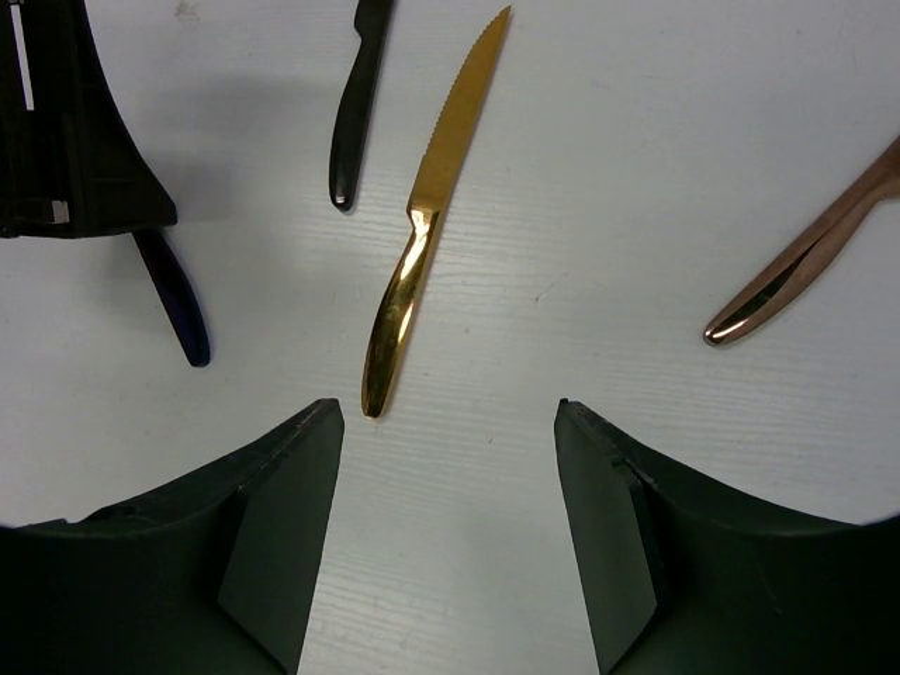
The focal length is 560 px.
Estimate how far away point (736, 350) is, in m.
0.236
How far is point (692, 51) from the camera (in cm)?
25.8
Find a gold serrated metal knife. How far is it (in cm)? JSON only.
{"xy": [445, 155], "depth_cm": 27.4}
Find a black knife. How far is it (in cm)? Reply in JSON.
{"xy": [357, 127], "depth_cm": 28.4}
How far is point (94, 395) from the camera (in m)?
0.300
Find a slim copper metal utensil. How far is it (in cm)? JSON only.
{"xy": [817, 246], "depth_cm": 23.3}
